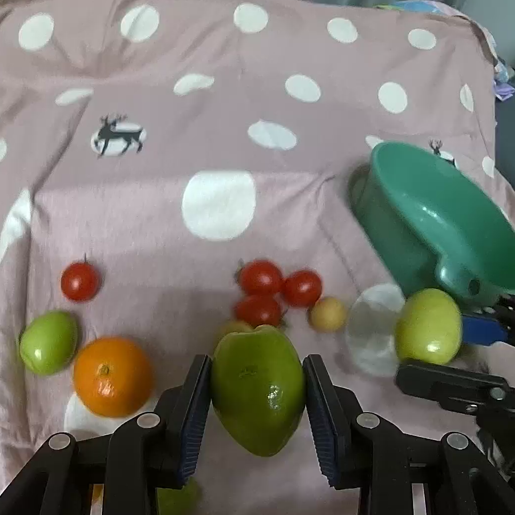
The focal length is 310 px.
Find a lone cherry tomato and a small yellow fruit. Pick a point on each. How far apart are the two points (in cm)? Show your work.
Lone cherry tomato: at (80, 282), depth ~ 18.0 cm
Small yellow fruit: at (327, 314), depth ~ 21.0 cm
Gap across the image ~ 16.9 cm
Depth gap = 21.0 - 18.0 = 3.0 cm
Straight-line distance = sqrt(gap across the image**2 + depth gap**2) = sqrt(16.9**2 + 3.0**2) = 17.2 cm
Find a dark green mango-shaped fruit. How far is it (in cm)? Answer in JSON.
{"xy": [259, 389], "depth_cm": 9.7}
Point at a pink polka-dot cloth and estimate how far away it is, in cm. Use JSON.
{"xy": [162, 203], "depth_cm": 23.7}
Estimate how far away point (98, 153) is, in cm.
28.1
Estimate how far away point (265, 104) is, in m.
0.422
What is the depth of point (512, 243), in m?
0.258
